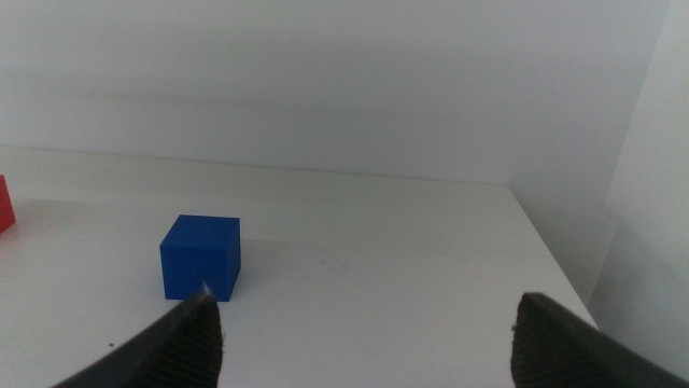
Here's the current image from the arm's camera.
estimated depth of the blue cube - 370 millimetres
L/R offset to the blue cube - Left: 116 millimetres
